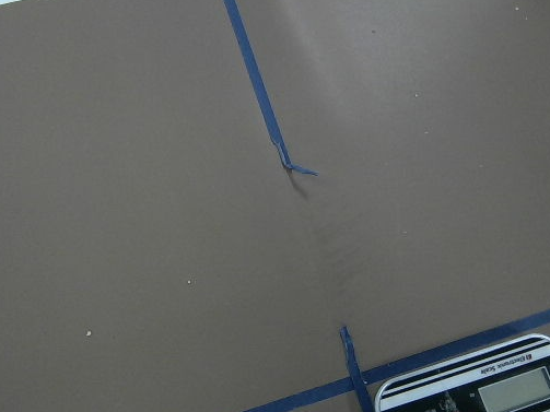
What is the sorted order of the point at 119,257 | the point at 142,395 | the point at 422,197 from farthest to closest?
the point at 422,197 > the point at 119,257 > the point at 142,395

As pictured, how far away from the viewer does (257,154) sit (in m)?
0.431

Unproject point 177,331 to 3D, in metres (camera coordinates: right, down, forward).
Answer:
(-0.074, 0.095, 0.385)

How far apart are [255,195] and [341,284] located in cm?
10.1

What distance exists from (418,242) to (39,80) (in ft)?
1.157

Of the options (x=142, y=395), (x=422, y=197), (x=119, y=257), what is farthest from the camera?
(x=422, y=197)

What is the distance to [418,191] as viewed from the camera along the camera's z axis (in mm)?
431

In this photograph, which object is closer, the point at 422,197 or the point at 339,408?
the point at 339,408

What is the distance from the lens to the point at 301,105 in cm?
44.8

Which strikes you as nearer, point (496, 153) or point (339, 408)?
point (339, 408)

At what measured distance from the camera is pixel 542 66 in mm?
475

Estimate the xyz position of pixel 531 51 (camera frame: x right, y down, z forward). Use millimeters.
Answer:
(242, -145, 479)

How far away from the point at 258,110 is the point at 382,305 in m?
0.194

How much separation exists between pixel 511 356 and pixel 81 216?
344mm

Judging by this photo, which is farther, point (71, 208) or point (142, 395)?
point (71, 208)

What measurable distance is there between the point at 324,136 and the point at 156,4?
201mm

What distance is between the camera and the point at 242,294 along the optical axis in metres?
0.396

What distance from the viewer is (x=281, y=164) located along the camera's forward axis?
43.0 cm

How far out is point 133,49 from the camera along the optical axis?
1.489 ft

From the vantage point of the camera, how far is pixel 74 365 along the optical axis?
0.373 metres

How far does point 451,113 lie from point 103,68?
0.312 meters

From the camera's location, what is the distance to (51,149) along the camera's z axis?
42.1cm

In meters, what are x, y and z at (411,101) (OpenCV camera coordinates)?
(0.123, -0.094, 0.456)
